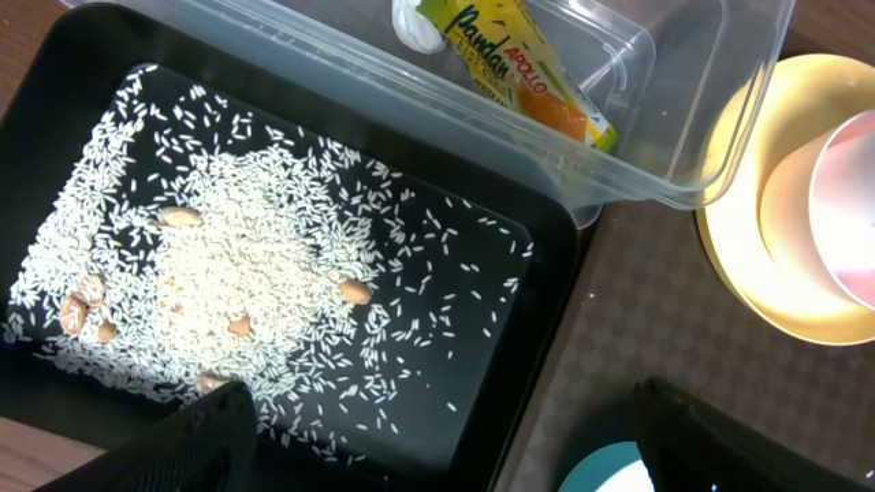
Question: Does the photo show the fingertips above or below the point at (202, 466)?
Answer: Above.

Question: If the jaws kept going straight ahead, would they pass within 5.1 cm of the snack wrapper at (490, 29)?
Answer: No.

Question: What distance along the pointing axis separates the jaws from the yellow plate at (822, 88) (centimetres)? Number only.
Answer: 24.6

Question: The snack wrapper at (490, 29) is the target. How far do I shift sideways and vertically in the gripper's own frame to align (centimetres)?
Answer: right 2.6, up 7.2

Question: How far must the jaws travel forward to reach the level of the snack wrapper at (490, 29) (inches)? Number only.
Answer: 7.2

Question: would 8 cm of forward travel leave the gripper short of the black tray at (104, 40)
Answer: Yes.

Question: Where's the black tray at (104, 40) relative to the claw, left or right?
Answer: left

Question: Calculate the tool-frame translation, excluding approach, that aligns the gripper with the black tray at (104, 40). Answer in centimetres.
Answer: left 16.5, up 6.8

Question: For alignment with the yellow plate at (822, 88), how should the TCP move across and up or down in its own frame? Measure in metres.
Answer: right 0.260, up 0.037

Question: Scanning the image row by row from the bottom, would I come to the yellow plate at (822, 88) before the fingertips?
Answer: No.

